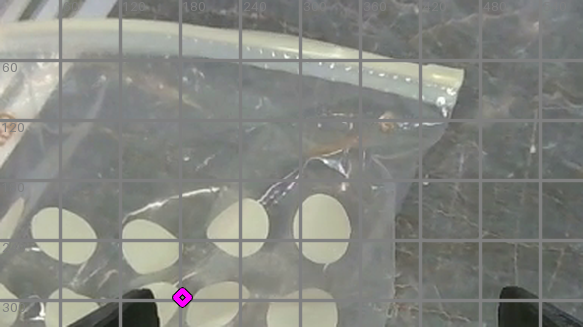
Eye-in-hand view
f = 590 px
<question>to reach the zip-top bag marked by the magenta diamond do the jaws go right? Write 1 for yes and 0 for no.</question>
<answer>0</answer>
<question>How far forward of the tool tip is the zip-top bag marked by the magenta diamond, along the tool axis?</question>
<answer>About 3.1 in</answer>
